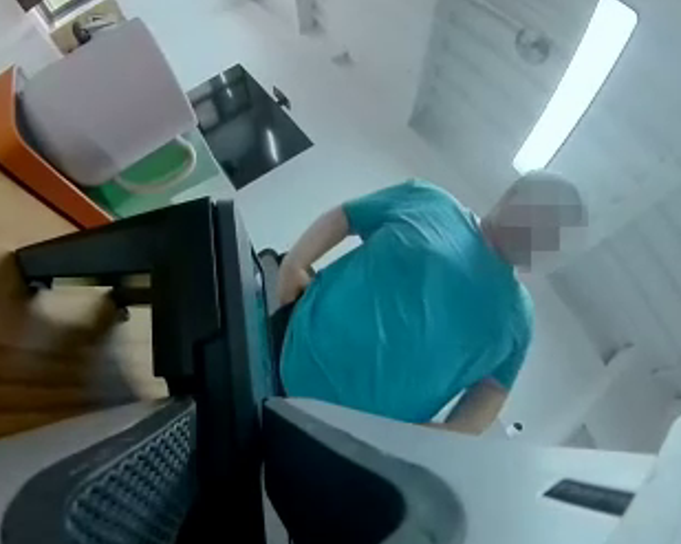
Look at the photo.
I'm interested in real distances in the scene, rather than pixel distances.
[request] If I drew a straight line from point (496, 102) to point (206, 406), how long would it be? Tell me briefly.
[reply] From point (496, 102) to point (206, 406) it is 287.5 centimeters.
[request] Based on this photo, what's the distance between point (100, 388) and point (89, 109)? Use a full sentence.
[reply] A straight line from point (100, 388) to point (89, 109) would be 16.5 centimeters long.
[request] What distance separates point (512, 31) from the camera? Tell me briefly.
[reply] The camera's distance to point (512, 31) comes out to 182.8 centimeters.
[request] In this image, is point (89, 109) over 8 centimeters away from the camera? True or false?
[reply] True
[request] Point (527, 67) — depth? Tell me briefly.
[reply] Judging by eye, point (527, 67) is 193.4 centimeters from the camera.
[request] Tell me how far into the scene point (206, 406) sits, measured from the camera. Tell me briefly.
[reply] The depth of point (206, 406) is 9.8 centimeters.
